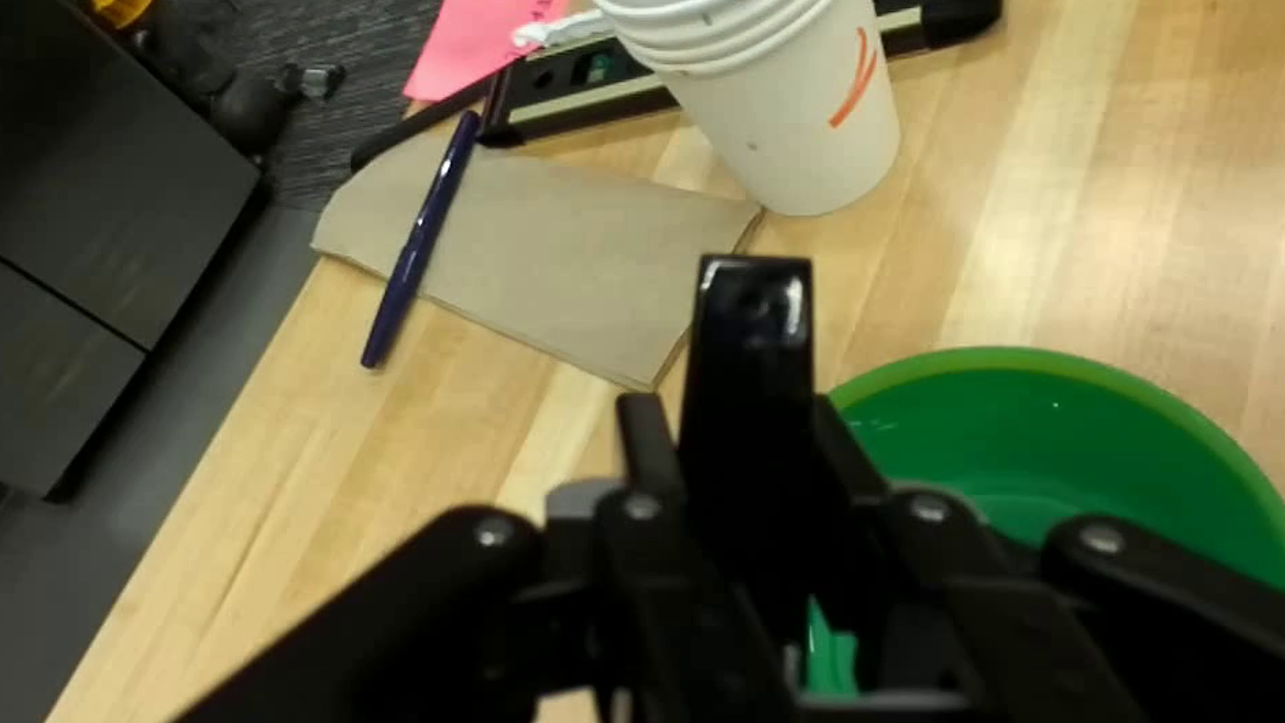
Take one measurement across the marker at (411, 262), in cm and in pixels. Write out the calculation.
Physical size ≈ 13.7 cm
Edge pixels: (368, 369), (474, 112)
Apparent size = sqrt((474 - 368)^2 + (369 - 112)^2) = 278 px
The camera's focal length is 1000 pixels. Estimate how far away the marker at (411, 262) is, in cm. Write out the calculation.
Distance = focal length * physical size / apparent size = 1000 * 13.7 / 278 = 49.3 cm
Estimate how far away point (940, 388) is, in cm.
25.3
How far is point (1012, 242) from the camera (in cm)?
31.7
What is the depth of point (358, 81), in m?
2.87
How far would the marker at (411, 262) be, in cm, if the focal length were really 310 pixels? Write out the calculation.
Distance = focal length * physical size / apparent size = 310 * 13.7 / 278 = 15.3 cm
